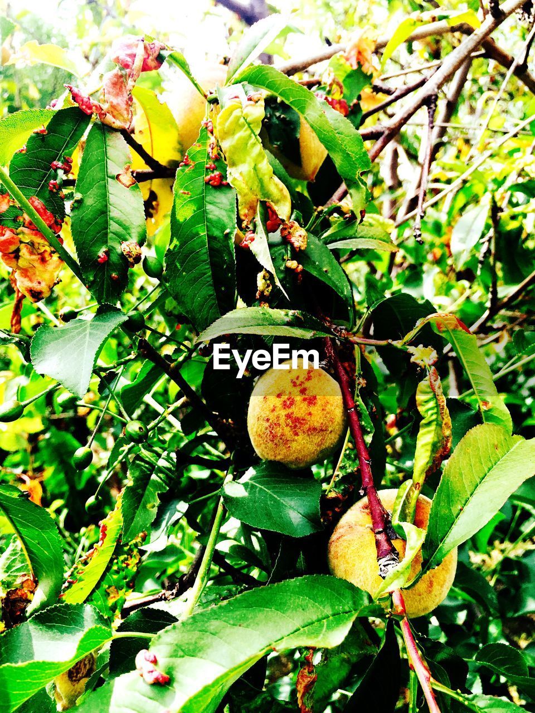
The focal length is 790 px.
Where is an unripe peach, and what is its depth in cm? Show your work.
Pixel: (365, 561)
Opposite edges: (336, 526), (446, 592)
Span in pixels = √((446 - 336)² + (592 - 526)²) = 128 px
Real span ≈ 5.5 cm
Distance from the camera = focal length · real span / span in pixels = 790 · 5.5 / 128 = 33.9 cm
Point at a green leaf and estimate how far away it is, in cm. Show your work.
Pixel: (202, 238)
Opposite edges: (202, 128), (202, 328)
Span in pixels = 328 - 128 = 200 px
Real span ≈ 9.0 cm
Distance from the camera = focal length · real span / span in pixels = 790 · 9.0 / 200 = 35.5 cm
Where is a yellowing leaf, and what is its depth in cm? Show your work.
Pixel: (249, 159)
Opposite edges: (231, 99), (281, 218)
Span in pixels = √((281 - 231)² + (218 - 99)²) = 129 px
Real span ≈ 5.7 cm
Distance from the camera = focal length · real span / span in pixels = 790 · 5.7 / 129 = 34.9 cm
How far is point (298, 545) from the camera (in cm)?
36.0
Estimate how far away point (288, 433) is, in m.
0.36
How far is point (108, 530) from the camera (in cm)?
37.8
